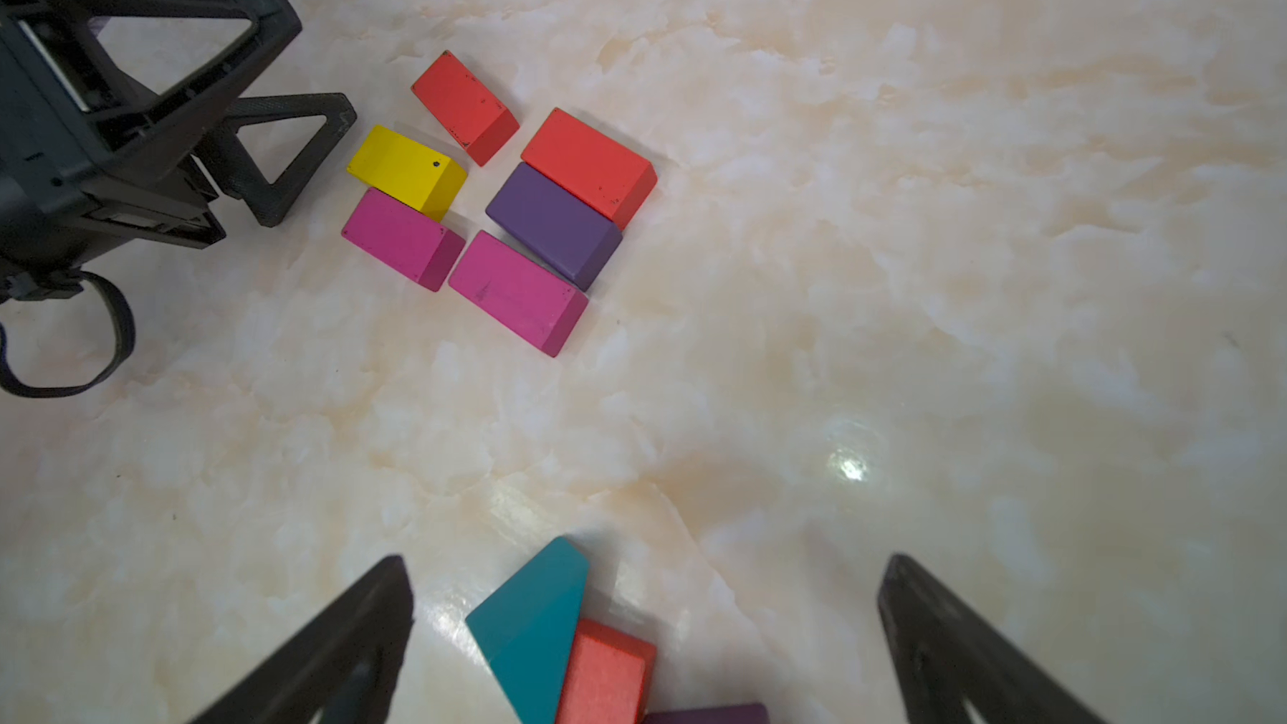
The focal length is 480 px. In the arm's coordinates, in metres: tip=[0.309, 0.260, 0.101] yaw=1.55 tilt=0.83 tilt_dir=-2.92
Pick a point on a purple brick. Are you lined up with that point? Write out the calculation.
Purple brick: pixel (553, 223)
Where the gripper would land if lowered straight down: (708, 547)
Gap right in the picture: about -0.062 m
Gap up in the picture: about 0.124 m
Picture right, in the arm's axes = (cos(yaw), sin(yaw)) = (cos(1.55), sin(1.55)) = (0.021, 1.000)
Picture up, in the arm's axes = (-sin(yaw), cos(yaw)) = (-1.000, 0.021)
Move = gap right * picture right + gap up * picture up = -0.062 * (0.021, 1.000) + 0.124 * (-1.000, 0.021) = (-0.125, -0.059) m
Target = tip + move = (0.309, 0.260) + (-0.125, -0.059) = (0.184, 0.201) m
Length of the move = sqrt((-0.125)^2 + (-0.059)^2) = 0.138 m
Lined up (within 0.02 m)? 0.138 >= 0.02, so no
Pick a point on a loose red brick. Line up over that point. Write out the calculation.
Loose red brick: pixel (601, 692)
Where the gripper would land if lowered straight down: (708, 547)
Gap right in the picture: about -0.035 m
Gap up in the picture: about -0.041 m
Picture right, in the arm's axes = (cos(yaw), sin(yaw)) = (cos(1.55), sin(1.55)) = (0.021, 1.000)
Picture up, in the arm's axes = (-sin(yaw), cos(yaw)) = (-1.000, 0.021)
Move = gap right * picture right + gap up * picture up = -0.035 * (0.021, 1.000) + (-0.041) * (-1.000, 0.021) = (0.040, -0.036) m
Target = tip + move = (0.309, 0.260) + (0.040, -0.036) = (0.349, 0.224) m
Length of the move = sqrt(0.040^2 + (-0.036)^2) = 0.054 m
Lined up already (within 0.02 m)? 0.054 >= 0.02, so no
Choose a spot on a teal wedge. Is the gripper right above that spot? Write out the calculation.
Teal wedge: pixel (529, 633)
Where the gripper would land if lowered straight down: (708, 547)
Gap right in the picture: about -0.055 m
Gap up in the picture: about -0.022 m
Picture right, in the arm's axes = (cos(yaw), sin(yaw)) = (cos(1.55), sin(1.55)) = (0.021, 1.000)
Picture up, in the arm's axes = (-sin(yaw), cos(yaw)) = (-1.000, 0.021)
Move = gap right * picture right + gap up * picture up = -0.055 * (0.021, 1.000) + (-0.022) * (-1.000, 0.021) = (0.021, -0.055) m
Target = tip + move = (0.309, 0.260) + (0.021, -0.055) = (0.330, 0.205) m
Length of the move = sqrt(0.021^2 + (-0.055)^2) = 0.059 m
Lined up (within 0.02 m)? 0.059 >= 0.02, so no
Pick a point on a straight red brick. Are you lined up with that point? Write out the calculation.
Straight red brick: pixel (587, 163)
Where the gripper would land if lowered straight down: (708, 547)
Gap right in the picture: about -0.047 m
Gap up in the picture: about 0.149 m
Picture right, in the arm's axes = (cos(yaw), sin(yaw)) = (cos(1.55), sin(1.55)) = (0.021, 1.000)
Picture up, in the arm's axes = (-sin(yaw), cos(yaw)) = (-1.000, 0.021)
Move = gap right * picture right + gap up * picture up = -0.047 * (0.021, 1.000) + 0.149 * (-1.000, 0.021) = (-0.150, -0.044) m
Target = tip + move = (0.309, 0.260) + (-0.150, -0.044) = (0.159, 0.216) m
Length of the move = sqrt((-0.150)^2 + (-0.044)^2) = 0.156 m
Lined up (within 0.02 m)? 0.156 >= 0.02, so no
